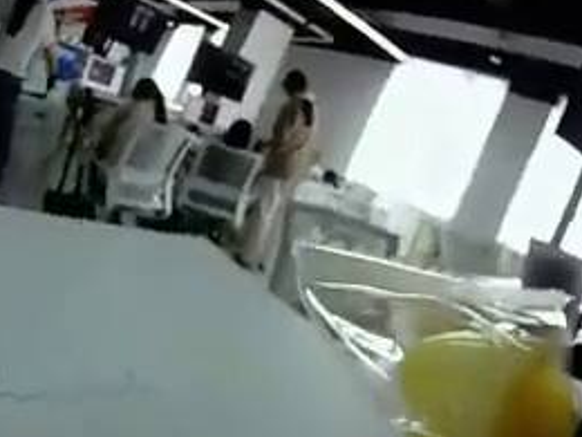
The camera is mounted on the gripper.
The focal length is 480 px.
the depth at the spot at x=265, y=189? Somewhere near 3.19 m.
Which sits closer to the camera, the spot at x=412, y=43 or the spot at x=511, y=225, in this frame? Looks like the spot at x=511, y=225.
Figure out the depth difference between the spot at x=433, y=54 and the closer spot at x=238, y=276 3.45 m.
How distant is the spot at x=265, y=189 from the spot at x=110, y=99? roughly 1.23 m
